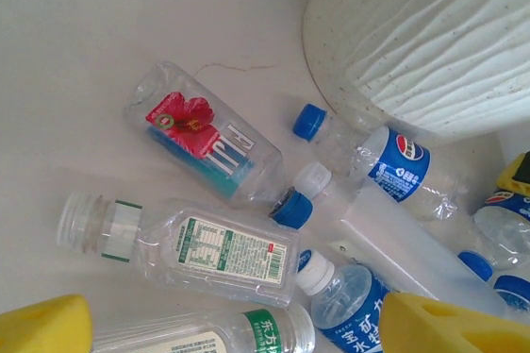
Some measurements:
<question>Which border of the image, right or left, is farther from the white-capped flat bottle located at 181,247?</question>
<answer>right</answer>
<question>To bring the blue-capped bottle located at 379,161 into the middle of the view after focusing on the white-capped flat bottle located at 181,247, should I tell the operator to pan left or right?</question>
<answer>right</answer>
